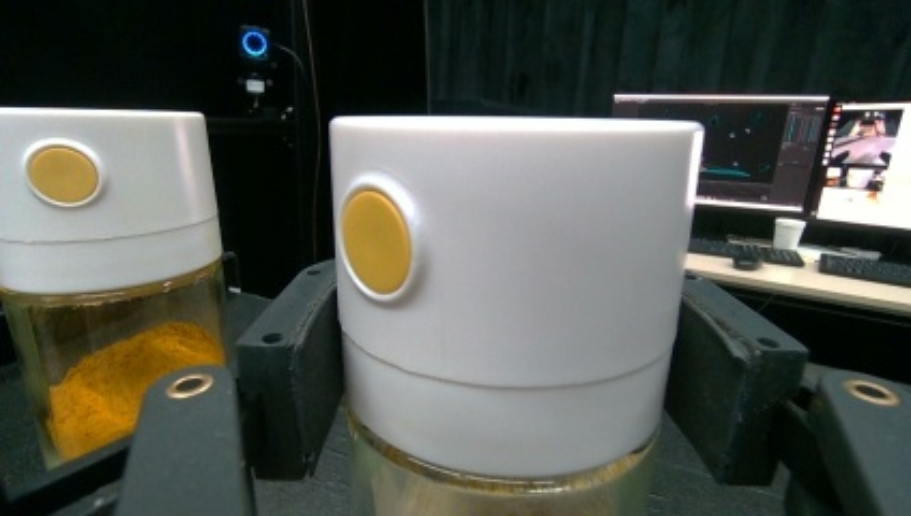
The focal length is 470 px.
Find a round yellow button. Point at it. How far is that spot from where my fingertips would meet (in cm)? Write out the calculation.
Where the fingertips would meet: pixel (491, 285), depth ≈ 11.2 cm
Round yellow button: pixel (374, 226), depth ≈ 6.3 cm
Forward = object depth − fingertip depth = 6.3 − 11.2 = -4.9 cm
Right of the fingertips ≈ -2.0 cm
Down from the fingertips ≈ -1.1 cm
Distance = √(forward² + right² + down²) = √((-4.9)² + (-2.0)² + (-1.1)²) = 5.4 cm
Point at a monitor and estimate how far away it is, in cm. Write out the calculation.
Pixel: (763, 127)
Edges: (719, 204), (720, 94)
Apparent size = √((720 − 719)² + (204 − 94)²) = 110 px
Actual size ≈ 35.8 cm
Depth = focal length × actual size / apparent size = 470 × 35.8 / 110 = 153.0 cm
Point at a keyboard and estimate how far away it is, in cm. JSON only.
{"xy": [877, 271], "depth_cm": 121.4}
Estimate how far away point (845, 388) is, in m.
0.06
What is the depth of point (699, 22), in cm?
186.0
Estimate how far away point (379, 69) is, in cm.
127.6
